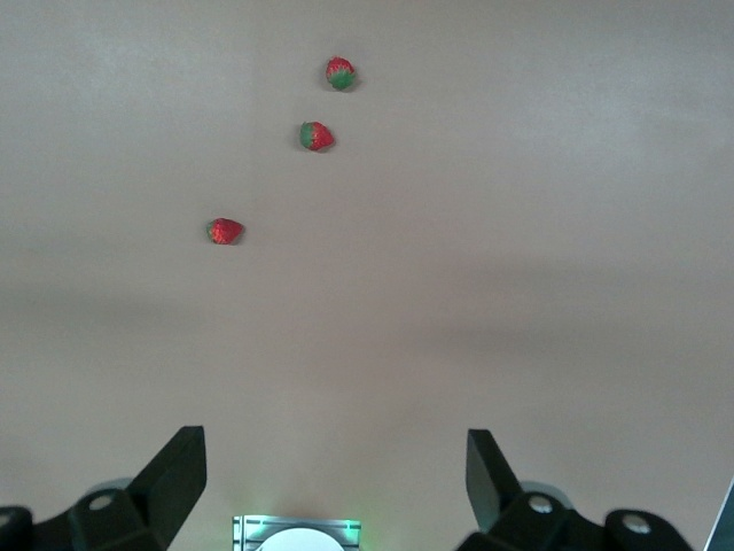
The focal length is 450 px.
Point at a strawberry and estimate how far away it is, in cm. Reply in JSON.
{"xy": [317, 137], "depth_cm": 50.3}
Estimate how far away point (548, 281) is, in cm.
58.3
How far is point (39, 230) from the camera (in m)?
0.542
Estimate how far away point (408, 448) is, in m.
0.647
